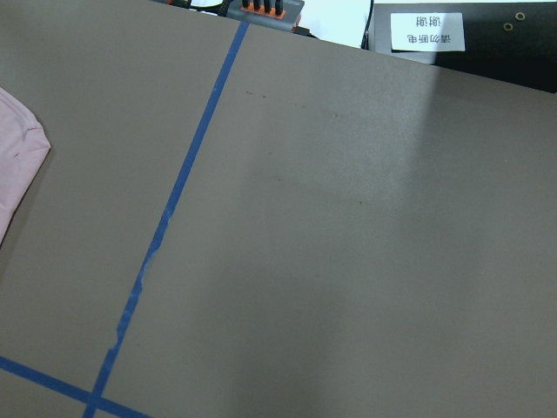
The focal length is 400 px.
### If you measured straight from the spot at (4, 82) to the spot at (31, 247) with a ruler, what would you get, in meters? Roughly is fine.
Close to 0.19 m.

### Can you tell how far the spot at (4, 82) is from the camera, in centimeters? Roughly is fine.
Close to 44 cm.

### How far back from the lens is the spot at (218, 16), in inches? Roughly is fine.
Estimated at 17 in.

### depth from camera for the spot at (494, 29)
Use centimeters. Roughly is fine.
Somewhere near 45 cm.

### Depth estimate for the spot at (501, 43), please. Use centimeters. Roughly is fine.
44 cm from the camera.

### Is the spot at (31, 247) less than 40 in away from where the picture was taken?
yep

